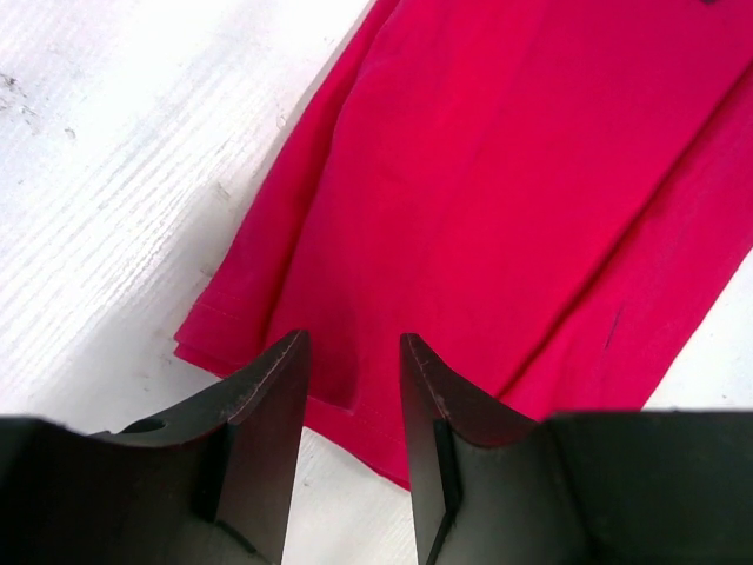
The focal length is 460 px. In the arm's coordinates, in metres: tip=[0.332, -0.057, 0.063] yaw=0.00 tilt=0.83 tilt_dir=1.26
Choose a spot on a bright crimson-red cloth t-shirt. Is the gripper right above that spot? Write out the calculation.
Bright crimson-red cloth t-shirt: at (511, 181)
Going straight down, the gripper lands at: (331, 325)
Gap right in the picture ≈ 0.082 m
Gap up in the picture ≈ 0.059 m
Picture right, in the arm's axes = (cos(yaw), sin(yaw)) = (cos(0.00), sin(0.00)) = (1.000, 0.000)
Picture up, in the arm's axes = (-sin(yaw), cos(yaw)) = (0.000, 1.000)
Move = gap right × picture right + gap up × picture up = 0.082 × (1.000, 0.000) + 0.059 × (0.000, 1.000) = (0.082, 0.059) m
New position = tip + move = (0.332, -0.057) + (0.082, 0.059) = (0.414, 0.002) m
Length of the move = √(0.082² + 0.059²) = 0.101 m
Lined up (within 0.02 m)? 0.101 ≥ 0.02, so no
